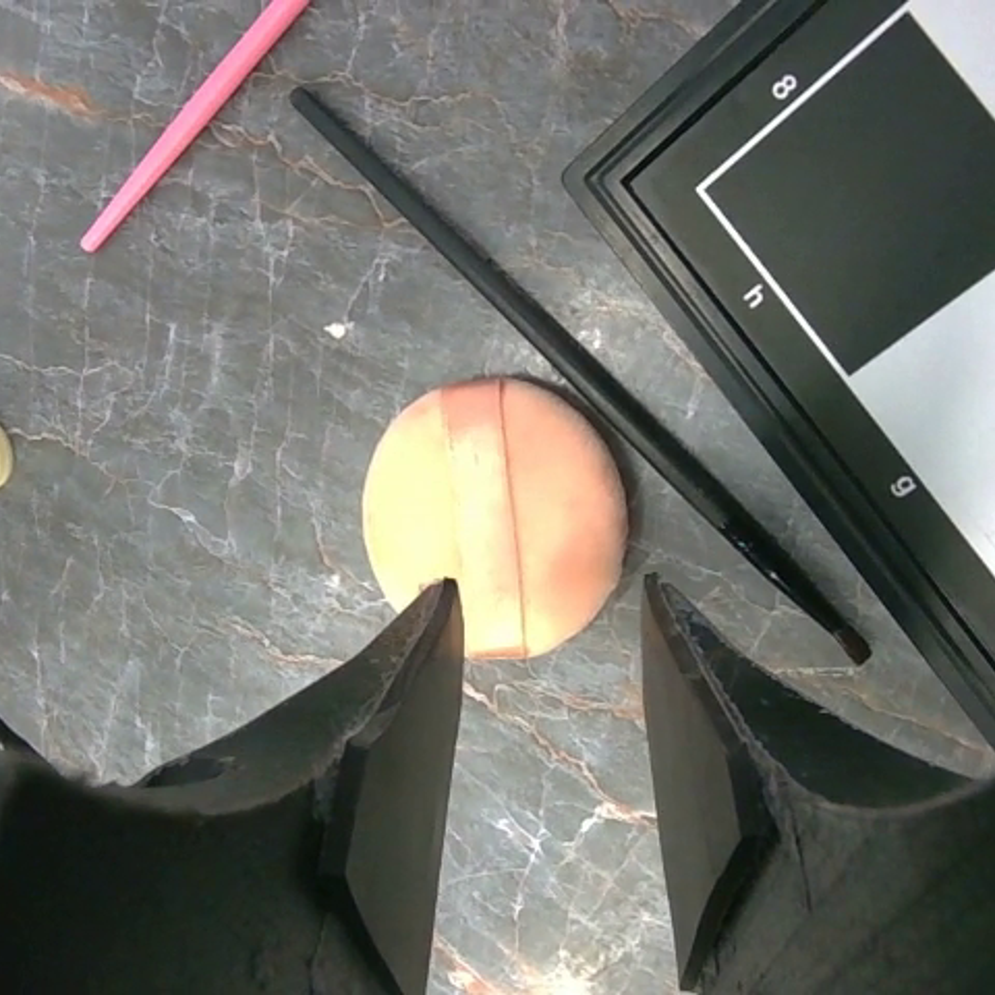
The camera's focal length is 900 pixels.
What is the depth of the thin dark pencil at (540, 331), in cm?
18.2
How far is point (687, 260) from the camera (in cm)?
13.6
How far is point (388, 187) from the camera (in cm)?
18.3
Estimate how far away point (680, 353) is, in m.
0.175
